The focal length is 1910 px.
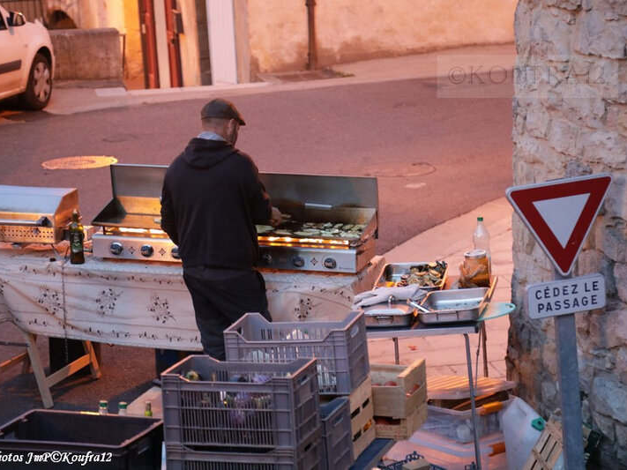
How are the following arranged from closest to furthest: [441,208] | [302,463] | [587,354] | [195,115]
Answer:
[302,463], [587,354], [441,208], [195,115]

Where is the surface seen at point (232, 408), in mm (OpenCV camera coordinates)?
(-311, 666, 7305)

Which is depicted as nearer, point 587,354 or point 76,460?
point 76,460

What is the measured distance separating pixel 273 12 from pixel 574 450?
83.7 ft

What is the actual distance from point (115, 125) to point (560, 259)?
19.9 meters

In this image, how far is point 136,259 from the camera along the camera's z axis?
40.6ft

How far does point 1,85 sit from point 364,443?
19.1m

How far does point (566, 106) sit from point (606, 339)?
1251 millimetres

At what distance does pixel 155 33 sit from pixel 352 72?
12288 mm

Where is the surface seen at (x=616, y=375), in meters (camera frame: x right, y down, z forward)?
(1.49, 0.69, 9.35)

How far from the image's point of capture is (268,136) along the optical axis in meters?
25.3

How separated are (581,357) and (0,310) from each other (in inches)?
179

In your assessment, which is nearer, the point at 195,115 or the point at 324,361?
the point at 324,361

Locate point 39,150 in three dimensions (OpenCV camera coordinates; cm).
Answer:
(-354, -109, 2459)

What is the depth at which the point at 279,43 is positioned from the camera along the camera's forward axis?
109 feet

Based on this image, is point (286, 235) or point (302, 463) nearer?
point (302, 463)

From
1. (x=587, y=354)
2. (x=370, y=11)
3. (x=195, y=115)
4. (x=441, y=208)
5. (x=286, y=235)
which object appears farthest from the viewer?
(x=370, y=11)

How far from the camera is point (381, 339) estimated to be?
14.3 metres

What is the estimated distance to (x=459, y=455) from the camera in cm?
1044

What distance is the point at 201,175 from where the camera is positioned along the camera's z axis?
34.9 feet

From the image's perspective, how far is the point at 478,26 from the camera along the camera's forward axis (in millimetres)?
34975

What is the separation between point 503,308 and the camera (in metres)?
10.0

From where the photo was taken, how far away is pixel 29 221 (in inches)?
491
